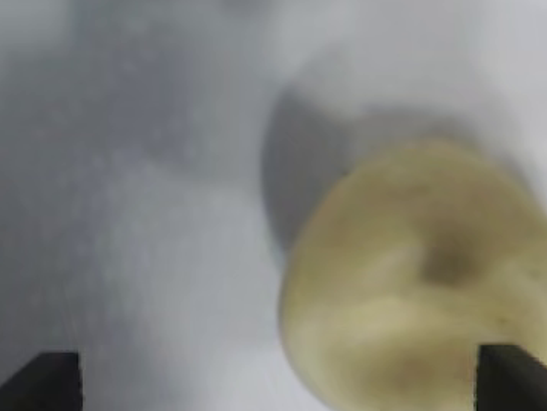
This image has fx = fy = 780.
- Say the depth of the surface at (169,80). Measure in cm. Round it. Tell me briefly.
- 21 centimeters.
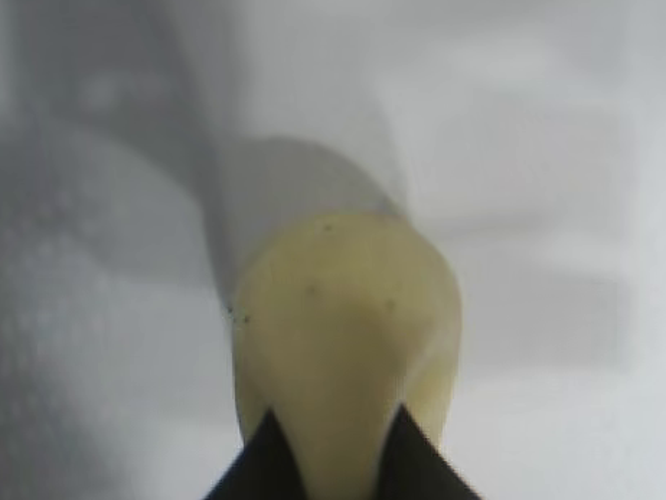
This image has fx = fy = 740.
- Say the depth of the surface at (505,170). Measure in cm. Round it. Tell me briefly.
- 16 centimeters.
